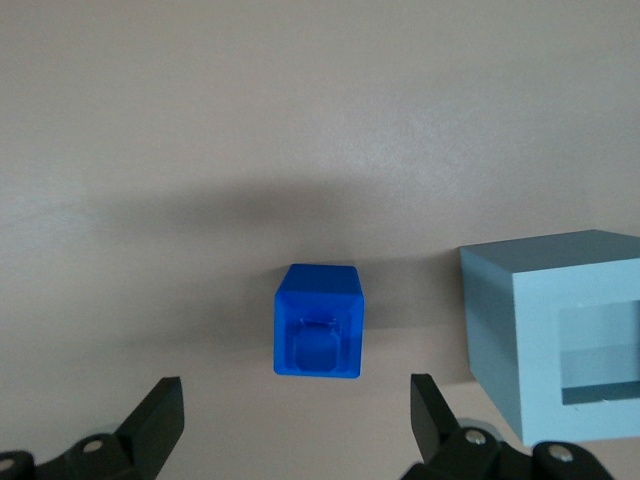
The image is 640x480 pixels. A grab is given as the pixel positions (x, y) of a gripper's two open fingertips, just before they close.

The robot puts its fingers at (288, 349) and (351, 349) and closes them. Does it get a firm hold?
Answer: No

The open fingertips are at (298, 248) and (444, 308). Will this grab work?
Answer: No

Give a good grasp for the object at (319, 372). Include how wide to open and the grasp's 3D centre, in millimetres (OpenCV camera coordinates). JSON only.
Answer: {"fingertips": [[262, 316], [378, 318]], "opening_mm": 66, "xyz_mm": [-2, 44, 218]}

